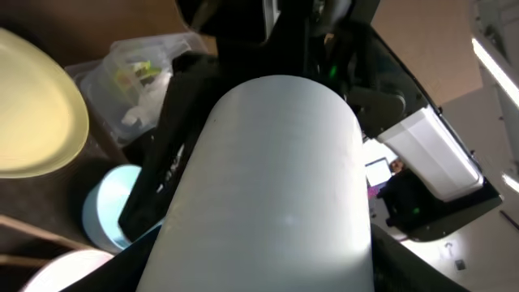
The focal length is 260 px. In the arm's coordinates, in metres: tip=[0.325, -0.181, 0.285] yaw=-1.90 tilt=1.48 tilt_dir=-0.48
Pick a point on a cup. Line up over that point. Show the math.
Cup: pixel (275, 186)
Going straight down, the gripper lands at: (259, 239)
Offset right in the picture ≈ -0.026 m, ignoring height (the point only appears right of the landing spot because of the viewpoint)
Offset up in the picture ≈ -0.006 m, ignoring height (the point only appears above the landing spot because of the viewpoint)
Picture right, in the arm's axes = (cos(yaw), sin(yaw)) = (cos(-1.90), sin(-1.90)) = (-0.323, -0.946)
Picture up, in the arm's axes = (-sin(yaw), cos(yaw)) = (0.946, -0.323)
Move = offset right * picture right + offset up * picture up = -0.026 * (-0.323, -0.946) + (-0.006) * (0.946, -0.323) = (0.003, 0.027) m
New position = tip + move = (0.325, -0.181) + (0.003, 0.027) = (0.328, -0.154) m
Distance to move = sqrt(0.003^2 + 0.027^2) = 0.027 m
Lined up before moving (within 0.02 m)? 0.027 >= 0.02, so no
